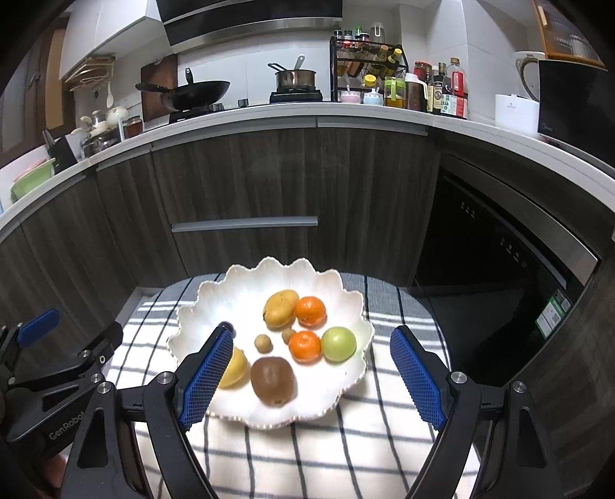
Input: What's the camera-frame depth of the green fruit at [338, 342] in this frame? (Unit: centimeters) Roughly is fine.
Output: roughly 29 cm
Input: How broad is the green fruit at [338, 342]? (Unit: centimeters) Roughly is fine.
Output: roughly 5 cm
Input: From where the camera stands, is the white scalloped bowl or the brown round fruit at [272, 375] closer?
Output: the brown round fruit
